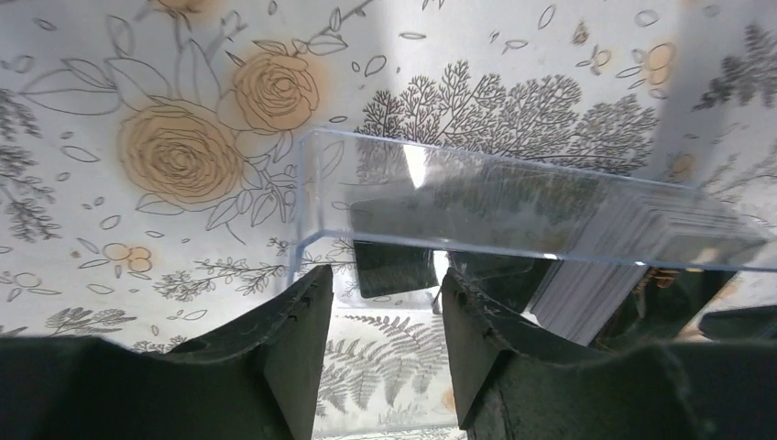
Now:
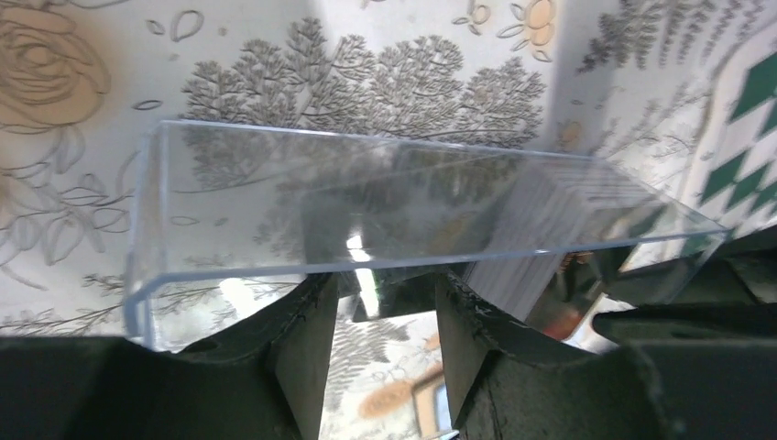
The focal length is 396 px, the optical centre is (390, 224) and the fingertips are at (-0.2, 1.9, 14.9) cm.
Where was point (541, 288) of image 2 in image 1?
[616, 305]
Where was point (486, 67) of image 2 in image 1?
[602, 102]
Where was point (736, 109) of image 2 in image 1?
out of view
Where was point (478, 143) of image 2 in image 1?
[586, 167]
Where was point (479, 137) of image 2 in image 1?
[588, 162]
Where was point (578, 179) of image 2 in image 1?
[666, 205]
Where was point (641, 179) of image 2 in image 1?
[761, 217]
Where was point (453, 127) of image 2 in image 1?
[564, 151]
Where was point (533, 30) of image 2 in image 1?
[650, 71]
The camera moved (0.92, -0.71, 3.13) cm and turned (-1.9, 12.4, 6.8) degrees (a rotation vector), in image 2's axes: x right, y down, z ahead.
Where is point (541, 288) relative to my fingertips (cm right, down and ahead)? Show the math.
Match in image 1: (616, 305)
Lens distortion: small
With the camera's turn undone = (616, 305) rotated by (1.9, -12.4, -6.8) degrees = (519, 265)
Disparity in y = 265 − 288 = -23 px
Pixels from centre = 265 − 224 = 41 px
Depth = (focal length × move down − pixels from centre × move ahead) / disparity = (396 × (-0.71) − 41 × 3.13) / (-23) = (-281.16 − 128.33) / (-23) = -409.49 / (-23) = 17.8 cm
Right of the camera = (x − centre x) × depth / focal length = (541 − 390) × 17.8 / 396 = 6.8 cm
Down from the camera = (y − centre y) × depth / focal length = (288 − 224) × 17.8 / 396 = 2.9 cm
Offset = (right, down, depth) − fingertips = (6.8, 2.9, 17.8) − (-0.2, 1.9, 14.9) = (7.0, 1.0, 2.9) cm
Between the fingers? no
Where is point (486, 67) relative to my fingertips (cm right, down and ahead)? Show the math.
Match in image 1: (602, 102)
Lens distortion: small
With the camera's turn undone = (602, 102) rotated by (1.9, -12.4, -6.8) degrees = (489, 80)
Disparity in y = 80 − 67 = 13 px
Pixels from centre = 80 − 224 = -144 px
Depth = (focal length × move down − pixels from centre × move ahead) / disparity = (396 × (-0.71) − (-144) × 3.13) / 13 = (-281.16 − (-450.72)) / 13 = 169.56 / 13 = 13.0 cm
Right of the camera = (x − centre x) × depth / focal length = (486 − 390) × 13.0 / 396 = 3.2 cm
Down from the camera = (y − centre y) × depth / focal length = (67 − 224) × 13.0 / 396 = -5.2 cm
Offset = (right, down, depth) − fingertips = (3.2, -5.2, 13.0) − (-0.2, 1.9, 14.9) = (3.4, -7.1, -1.9) cm
Between the fingers? no
